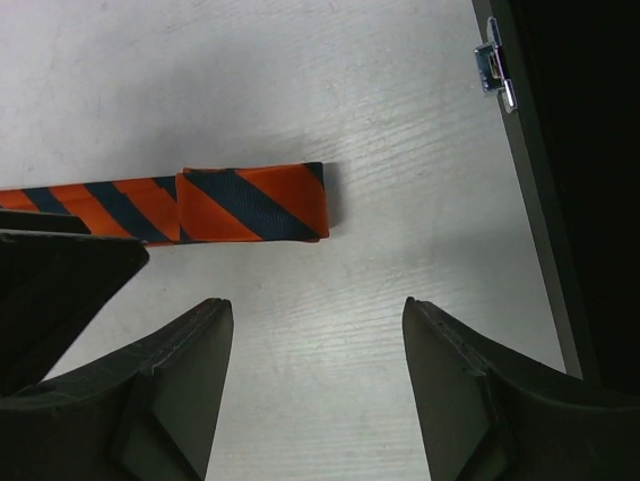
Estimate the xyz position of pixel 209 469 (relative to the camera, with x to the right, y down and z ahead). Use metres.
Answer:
(-0.079, 0.163, 0.313)

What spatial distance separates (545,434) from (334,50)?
220 millimetres

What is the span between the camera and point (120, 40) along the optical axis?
0.28 m

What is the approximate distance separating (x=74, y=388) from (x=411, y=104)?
201mm

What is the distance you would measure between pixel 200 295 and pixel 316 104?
141 mm

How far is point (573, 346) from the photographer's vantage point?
0.515 feet

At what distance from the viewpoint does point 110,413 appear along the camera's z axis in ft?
0.22

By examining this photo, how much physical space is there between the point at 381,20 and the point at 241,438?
270 mm

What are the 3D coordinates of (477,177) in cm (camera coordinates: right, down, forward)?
(7.9, -3.2, 22.3)

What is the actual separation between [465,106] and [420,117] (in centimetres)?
2.2

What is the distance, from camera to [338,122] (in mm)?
242

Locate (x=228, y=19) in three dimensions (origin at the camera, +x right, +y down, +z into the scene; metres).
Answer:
(-0.052, -0.125, 0.252)

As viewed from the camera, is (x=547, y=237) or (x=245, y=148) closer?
(x=547, y=237)

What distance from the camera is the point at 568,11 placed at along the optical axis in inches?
6.49

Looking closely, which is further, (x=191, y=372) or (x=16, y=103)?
(x=16, y=103)

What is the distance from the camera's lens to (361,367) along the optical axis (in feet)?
0.86

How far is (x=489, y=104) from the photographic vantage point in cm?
21.6

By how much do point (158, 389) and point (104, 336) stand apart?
27.5 centimetres

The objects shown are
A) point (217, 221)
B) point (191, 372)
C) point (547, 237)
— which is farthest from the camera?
point (217, 221)

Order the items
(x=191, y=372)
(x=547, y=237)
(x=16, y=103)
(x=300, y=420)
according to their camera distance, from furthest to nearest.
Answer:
(x=16, y=103) > (x=300, y=420) > (x=547, y=237) > (x=191, y=372)

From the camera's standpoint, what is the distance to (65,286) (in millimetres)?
166

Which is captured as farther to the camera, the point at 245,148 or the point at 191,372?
the point at 245,148

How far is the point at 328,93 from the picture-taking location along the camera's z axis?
0.24 m
